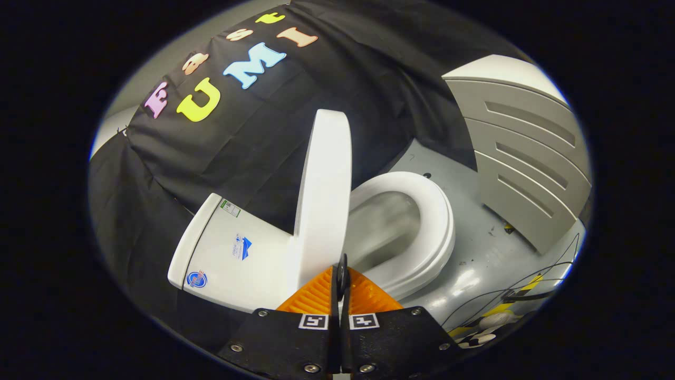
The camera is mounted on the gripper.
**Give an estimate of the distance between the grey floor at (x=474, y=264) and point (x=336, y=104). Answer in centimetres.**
120.0 cm or so.

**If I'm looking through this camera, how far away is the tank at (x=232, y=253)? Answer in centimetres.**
36.5 cm or so.

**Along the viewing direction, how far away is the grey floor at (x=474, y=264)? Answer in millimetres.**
The camera is 421 mm from the grey floor at (x=474, y=264).

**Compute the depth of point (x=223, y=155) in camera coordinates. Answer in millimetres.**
Approximately 888 mm.

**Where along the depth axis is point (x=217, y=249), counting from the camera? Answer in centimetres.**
I'd say 33.5 cm.

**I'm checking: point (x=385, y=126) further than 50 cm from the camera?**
Yes

